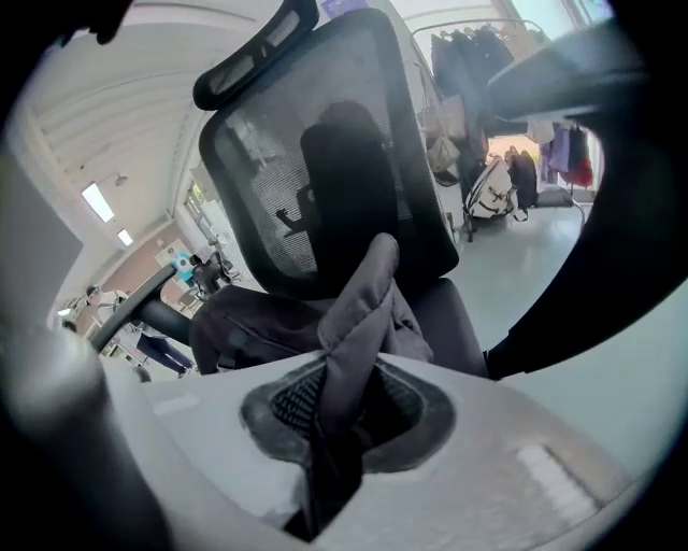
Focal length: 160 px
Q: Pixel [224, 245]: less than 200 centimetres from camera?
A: no
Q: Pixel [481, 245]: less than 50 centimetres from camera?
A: no
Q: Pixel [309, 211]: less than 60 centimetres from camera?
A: yes
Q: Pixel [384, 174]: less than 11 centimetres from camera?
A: no
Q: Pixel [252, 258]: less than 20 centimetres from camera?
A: no
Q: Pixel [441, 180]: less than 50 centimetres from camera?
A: no
